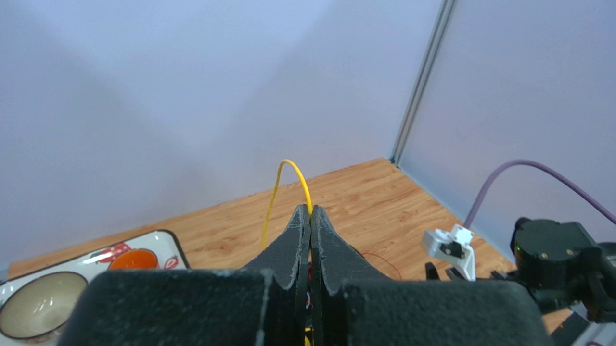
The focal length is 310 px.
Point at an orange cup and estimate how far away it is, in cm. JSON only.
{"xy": [140, 258], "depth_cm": 63.3}
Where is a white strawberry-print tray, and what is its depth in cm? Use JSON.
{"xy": [159, 240], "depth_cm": 75.5}
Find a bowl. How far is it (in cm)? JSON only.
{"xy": [37, 309], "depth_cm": 57.0}
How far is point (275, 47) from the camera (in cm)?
70.6
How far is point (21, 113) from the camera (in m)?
0.53
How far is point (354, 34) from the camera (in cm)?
79.7
